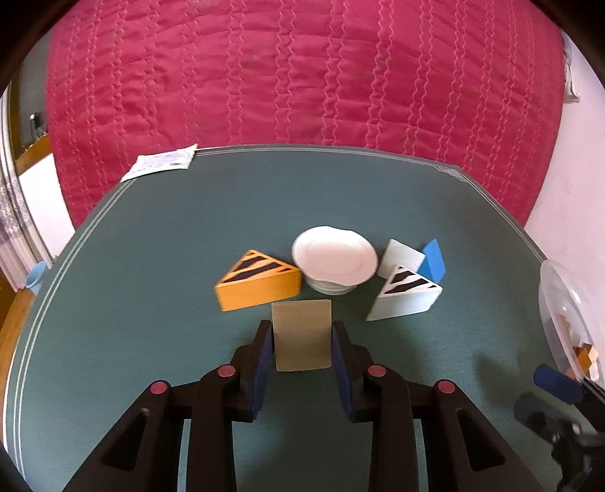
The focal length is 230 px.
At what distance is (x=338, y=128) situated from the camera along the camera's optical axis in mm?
433

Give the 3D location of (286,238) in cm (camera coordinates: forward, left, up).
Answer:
(22.5, 1.5, 2.6)

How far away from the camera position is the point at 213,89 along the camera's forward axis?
0.35 metres

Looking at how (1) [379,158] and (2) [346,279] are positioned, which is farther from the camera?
(1) [379,158]

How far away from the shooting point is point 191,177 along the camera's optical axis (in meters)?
0.32

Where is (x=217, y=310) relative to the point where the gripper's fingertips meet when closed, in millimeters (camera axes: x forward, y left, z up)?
(31, 63, 2)

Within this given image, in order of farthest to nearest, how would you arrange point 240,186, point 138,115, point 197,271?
point 138,115 → point 240,186 → point 197,271

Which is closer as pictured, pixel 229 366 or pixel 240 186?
pixel 229 366

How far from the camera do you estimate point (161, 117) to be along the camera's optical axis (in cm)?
36.7

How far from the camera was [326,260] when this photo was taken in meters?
0.18

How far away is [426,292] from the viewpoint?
151mm

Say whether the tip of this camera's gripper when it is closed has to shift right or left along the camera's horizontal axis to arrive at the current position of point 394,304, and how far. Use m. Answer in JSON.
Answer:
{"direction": "right", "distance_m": 0.065}

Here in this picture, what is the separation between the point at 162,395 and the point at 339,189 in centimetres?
30.6

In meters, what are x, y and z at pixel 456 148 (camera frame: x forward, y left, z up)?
(0.452, -0.400, 0.304)

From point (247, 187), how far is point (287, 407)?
0.27 m

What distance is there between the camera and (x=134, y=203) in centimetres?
26.6

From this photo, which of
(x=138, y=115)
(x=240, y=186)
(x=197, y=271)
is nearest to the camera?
(x=197, y=271)

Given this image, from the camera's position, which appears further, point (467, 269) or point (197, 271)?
point (467, 269)

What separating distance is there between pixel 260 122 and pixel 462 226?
0.42 metres

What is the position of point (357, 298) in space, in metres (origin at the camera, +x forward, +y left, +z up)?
(0.180, -0.044, -0.026)

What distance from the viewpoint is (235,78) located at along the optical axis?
13.47 inches

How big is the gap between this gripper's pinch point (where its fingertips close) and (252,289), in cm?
4.5

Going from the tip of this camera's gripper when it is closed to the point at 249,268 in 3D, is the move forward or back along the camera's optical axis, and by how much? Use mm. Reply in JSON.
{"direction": "forward", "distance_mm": 23}

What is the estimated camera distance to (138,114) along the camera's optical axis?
1.136 feet

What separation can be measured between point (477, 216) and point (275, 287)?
1.159 ft

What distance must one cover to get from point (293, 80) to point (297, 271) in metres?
0.43

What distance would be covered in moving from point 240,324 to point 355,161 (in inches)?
14.19
